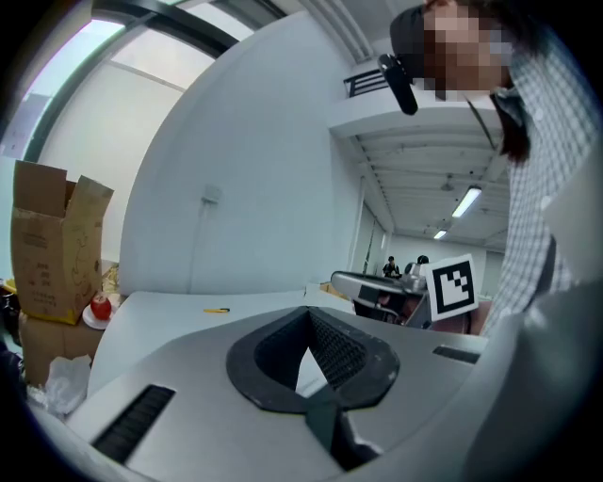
> If you stretched a string from point (220, 297) straight to point (301, 195), how long would it be? Round it.
90 cm
> Estimate how far from the lens point (213, 184) is. Round it.
62 cm
> farther from camera: point (220, 297) or point (301, 195)?
Point (301, 195)
> What's the distance to point (360, 248) from the camera position? Round it.
306 cm
> Point (413, 223) — depth? Round it.
389 cm
> Depth of point (405, 254) from the viewer? Round it.
438 cm
> Could you estimate how far point (285, 192) is from the camera? Round it.
99 cm
